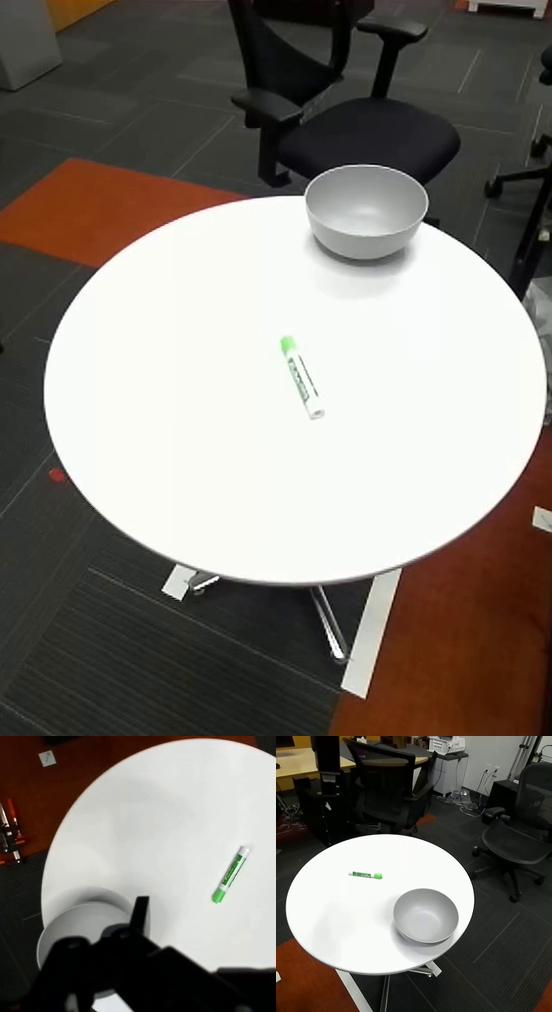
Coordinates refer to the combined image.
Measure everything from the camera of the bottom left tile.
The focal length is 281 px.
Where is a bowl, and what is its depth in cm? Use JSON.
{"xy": [85, 921], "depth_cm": 51.3}
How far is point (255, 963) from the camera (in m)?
0.587
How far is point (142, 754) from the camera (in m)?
0.473
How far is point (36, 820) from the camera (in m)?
1.157
